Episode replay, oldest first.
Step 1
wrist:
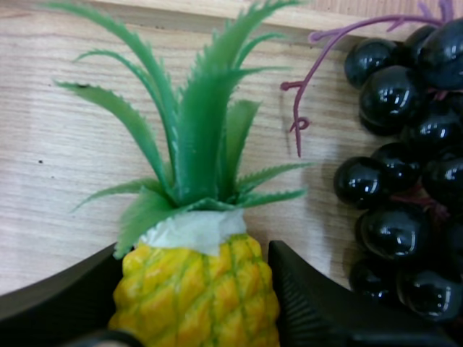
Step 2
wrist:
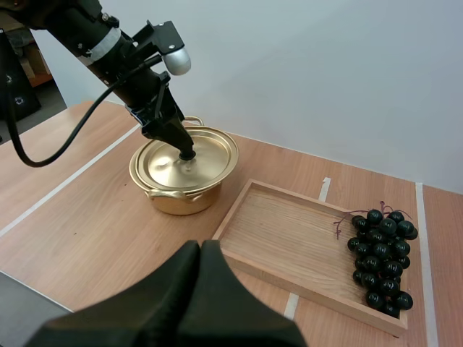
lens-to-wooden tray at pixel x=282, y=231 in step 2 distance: 436 mm.
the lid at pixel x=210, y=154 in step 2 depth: 475 mm.
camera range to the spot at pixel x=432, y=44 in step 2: 395 mm.
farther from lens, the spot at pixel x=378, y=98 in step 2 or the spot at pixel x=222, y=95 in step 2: The spot at pixel x=222, y=95 in step 2.
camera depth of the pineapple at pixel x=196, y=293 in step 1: 77 mm.
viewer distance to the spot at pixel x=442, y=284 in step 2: 384 mm.
